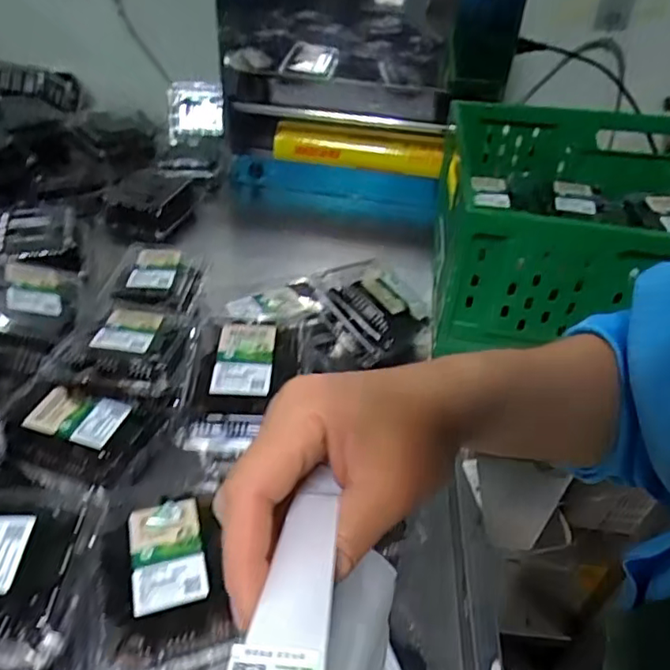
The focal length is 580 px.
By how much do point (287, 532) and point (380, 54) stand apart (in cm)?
178.9

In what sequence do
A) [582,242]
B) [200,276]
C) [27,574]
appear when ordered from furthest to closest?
1. [200,276]
2. [582,242]
3. [27,574]

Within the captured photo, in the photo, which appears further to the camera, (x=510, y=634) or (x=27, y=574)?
(x=510, y=634)

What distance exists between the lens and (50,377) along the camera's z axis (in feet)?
1.940

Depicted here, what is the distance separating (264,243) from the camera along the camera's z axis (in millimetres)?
1111

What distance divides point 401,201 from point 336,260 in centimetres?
17.6

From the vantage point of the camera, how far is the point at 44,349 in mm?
670

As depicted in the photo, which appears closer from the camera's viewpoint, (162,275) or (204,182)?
(162,275)

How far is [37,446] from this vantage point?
574 mm

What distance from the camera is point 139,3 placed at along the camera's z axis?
4.012 feet

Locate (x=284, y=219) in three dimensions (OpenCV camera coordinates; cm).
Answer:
(-9.9, -22.6, 113.2)

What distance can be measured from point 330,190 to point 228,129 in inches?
11.68

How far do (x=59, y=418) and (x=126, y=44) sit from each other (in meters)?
1.038

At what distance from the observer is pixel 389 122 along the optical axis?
113.6 centimetres

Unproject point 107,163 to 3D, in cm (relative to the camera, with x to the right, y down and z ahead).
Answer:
(-44.1, -33.2, 112.2)

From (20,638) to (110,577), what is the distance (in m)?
0.112

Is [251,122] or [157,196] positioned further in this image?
[251,122]

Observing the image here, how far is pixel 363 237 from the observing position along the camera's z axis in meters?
1.137

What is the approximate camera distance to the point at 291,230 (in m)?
1.115

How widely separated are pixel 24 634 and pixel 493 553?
1050 millimetres

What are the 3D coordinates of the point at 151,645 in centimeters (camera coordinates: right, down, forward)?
(-14.2, 23.9, 44.7)

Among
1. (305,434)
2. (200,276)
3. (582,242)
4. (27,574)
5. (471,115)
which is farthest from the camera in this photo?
(471,115)

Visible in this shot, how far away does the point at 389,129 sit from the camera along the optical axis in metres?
1.166
